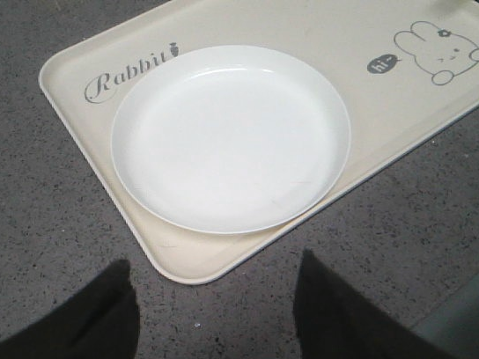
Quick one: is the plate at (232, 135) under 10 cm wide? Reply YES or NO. NO
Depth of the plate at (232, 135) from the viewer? Around 35.2 cm
